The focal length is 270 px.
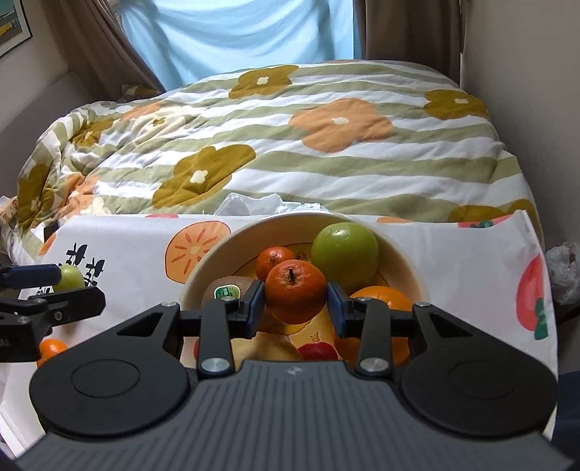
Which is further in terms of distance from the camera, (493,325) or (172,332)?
(493,325)

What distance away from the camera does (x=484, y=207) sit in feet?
1.448

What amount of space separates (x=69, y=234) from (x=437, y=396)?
510 mm

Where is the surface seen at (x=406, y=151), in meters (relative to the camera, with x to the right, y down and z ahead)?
(0.269, -0.167, 0.586)

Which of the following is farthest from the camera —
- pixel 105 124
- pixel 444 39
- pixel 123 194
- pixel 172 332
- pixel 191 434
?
pixel 105 124

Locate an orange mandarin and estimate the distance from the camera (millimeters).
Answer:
[295, 292], 122 millimeters

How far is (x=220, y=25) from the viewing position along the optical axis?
110.7 cm

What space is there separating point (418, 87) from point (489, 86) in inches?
13.04

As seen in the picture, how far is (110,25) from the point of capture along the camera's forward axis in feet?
3.060

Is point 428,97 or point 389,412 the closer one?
point 389,412

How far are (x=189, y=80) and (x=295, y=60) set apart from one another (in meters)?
0.635

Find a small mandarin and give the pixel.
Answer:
[274, 259]

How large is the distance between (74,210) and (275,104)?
2.597 feet

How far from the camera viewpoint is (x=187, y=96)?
3.322ft

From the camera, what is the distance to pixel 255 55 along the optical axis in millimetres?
1240

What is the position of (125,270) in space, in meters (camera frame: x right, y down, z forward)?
(-0.201, 0.058, 0.276)

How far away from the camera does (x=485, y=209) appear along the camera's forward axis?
43.8 centimetres

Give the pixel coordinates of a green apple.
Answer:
(344,250)

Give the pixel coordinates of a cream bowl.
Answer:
[225, 246]

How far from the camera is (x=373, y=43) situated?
3.302 ft

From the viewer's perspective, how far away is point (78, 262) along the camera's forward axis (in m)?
0.299

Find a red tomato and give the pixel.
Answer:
[317, 350]
